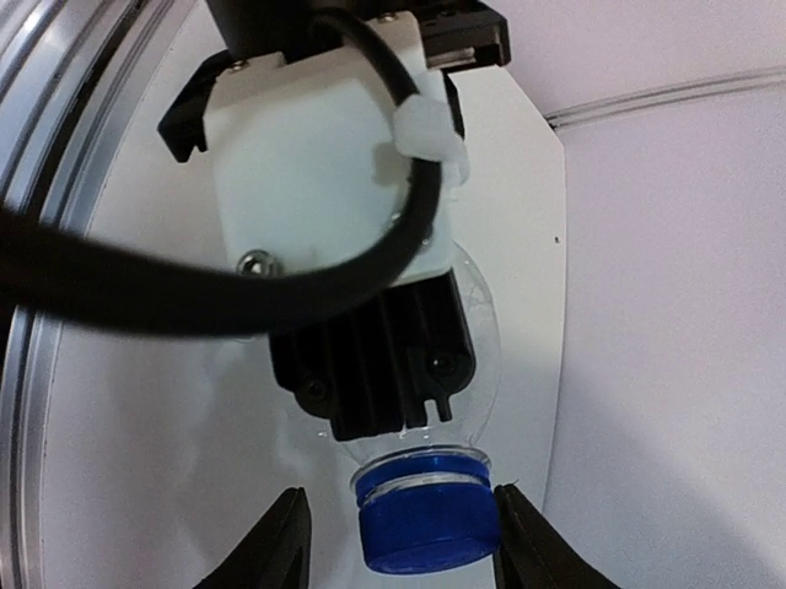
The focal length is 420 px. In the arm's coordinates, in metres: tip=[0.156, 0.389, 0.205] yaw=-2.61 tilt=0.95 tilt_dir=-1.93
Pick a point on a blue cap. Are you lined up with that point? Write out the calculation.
Blue cap: pixel (430, 515)
Where the gripper would land if lowered vertically: (166, 407)
Gap right in the image ≈ -0.014 m, ignoring height (the point only appears right of the landing spot because of the viewpoint)
Gap up in the image ≈ 0.008 m, ignoring height (the point only appears below the landing spot because of the viewpoint)
Image right, in the arm's axes = (cos(yaw), sin(yaw)) = (cos(-2.61), sin(-2.61)) = (-0.862, -0.507)
Image up, in the arm's axes = (-sin(yaw), cos(yaw)) = (0.507, -0.862)
Move = gap right × image right + gap up × image up = -0.014 × (-0.862, -0.507) + 0.008 × (0.507, -0.862) = (0.016, 0.000) m
Target = tip + move = (0.156, 0.389) + (0.016, 0.000) = (0.172, 0.389) m
Distance to move = √(0.016² + 0.000²) = 0.016 m
Lined up (within 0.02 m)? 0.016 < 0.02, so yes
